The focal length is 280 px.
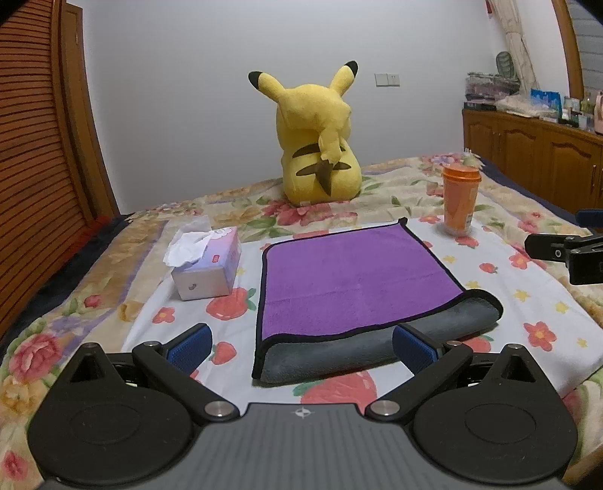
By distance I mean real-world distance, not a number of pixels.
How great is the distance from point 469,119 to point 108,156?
2.55 m

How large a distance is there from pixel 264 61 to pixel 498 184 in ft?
4.72

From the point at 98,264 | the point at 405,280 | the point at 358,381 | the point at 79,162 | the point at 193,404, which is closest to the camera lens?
the point at 193,404

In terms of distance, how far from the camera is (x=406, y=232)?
53.5 centimetres

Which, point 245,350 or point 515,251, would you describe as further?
point 515,251

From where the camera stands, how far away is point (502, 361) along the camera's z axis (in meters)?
0.07

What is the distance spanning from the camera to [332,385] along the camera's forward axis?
0.27 meters

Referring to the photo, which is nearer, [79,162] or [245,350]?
[245,350]

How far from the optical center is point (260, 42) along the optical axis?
1301mm

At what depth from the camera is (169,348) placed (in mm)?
100

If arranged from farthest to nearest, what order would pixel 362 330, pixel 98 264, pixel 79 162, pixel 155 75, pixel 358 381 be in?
pixel 155 75, pixel 79 162, pixel 98 264, pixel 362 330, pixel 358 381

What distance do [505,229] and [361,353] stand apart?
500mm

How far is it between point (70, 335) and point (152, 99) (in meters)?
1.64

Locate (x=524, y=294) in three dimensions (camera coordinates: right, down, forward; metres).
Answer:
(0.330, 0.050, 0.324)

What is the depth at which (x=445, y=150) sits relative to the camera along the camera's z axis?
1753mm

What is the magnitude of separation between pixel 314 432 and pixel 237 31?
1.91 meters

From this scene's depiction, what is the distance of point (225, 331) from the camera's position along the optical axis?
1.182 feet

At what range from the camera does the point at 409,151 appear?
1.75 metres

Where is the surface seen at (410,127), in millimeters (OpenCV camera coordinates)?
(719, -909, 1665)

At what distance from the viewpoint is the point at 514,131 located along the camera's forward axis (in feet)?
3.80

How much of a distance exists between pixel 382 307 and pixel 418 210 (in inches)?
16.08

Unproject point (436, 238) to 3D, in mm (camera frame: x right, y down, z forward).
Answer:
(258, -44, 509)

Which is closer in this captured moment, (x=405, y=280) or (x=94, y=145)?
(x=405, y=280)
